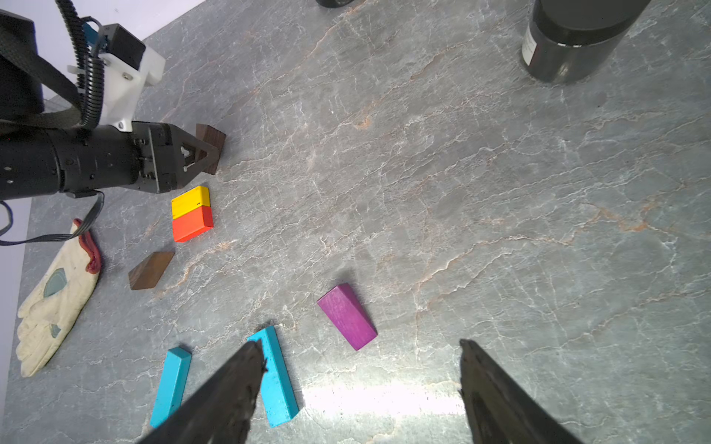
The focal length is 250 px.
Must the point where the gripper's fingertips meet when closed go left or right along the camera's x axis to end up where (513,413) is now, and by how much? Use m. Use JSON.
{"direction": "right", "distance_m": 0.039}

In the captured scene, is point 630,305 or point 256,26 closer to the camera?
point 630,305

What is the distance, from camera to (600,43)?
0.612 feet

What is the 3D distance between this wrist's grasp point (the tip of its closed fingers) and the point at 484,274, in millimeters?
178

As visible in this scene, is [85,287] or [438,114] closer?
[438,114]

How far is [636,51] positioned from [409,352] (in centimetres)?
31.8

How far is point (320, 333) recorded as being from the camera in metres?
0.276

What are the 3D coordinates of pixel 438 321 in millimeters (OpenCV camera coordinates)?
(79, 93, 237)

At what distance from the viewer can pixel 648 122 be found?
0.204 m

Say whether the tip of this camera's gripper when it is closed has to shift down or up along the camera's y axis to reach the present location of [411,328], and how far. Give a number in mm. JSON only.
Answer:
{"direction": "down", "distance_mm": 51}

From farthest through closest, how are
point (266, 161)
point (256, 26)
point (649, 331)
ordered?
point (256, 26) → point (266, 161) → point (649, 331)

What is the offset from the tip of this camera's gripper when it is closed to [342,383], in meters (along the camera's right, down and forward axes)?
(-0.015, 0.111, 0.164)

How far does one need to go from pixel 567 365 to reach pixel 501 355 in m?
0.047

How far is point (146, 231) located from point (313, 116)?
32.7cm

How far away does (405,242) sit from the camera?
0.847 feet

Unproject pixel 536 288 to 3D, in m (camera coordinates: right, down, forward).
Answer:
(0.156, 0.057, 0.214)

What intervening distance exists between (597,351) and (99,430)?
63.7 centimetres

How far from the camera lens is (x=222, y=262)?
1.107ft

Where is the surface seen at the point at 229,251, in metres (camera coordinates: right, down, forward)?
(-0.171, 0.043, 0.336)

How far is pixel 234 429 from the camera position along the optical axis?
0.080m

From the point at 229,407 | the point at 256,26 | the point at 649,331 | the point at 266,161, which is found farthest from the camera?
the point at 256,26

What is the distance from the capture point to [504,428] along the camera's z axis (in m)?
0.067

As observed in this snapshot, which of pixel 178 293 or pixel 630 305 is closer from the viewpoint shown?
pixel 630 305

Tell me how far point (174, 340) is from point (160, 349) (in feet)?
0.100

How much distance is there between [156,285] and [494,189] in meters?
0.471

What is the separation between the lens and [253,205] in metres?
0.333

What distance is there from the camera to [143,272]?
1.145 feet
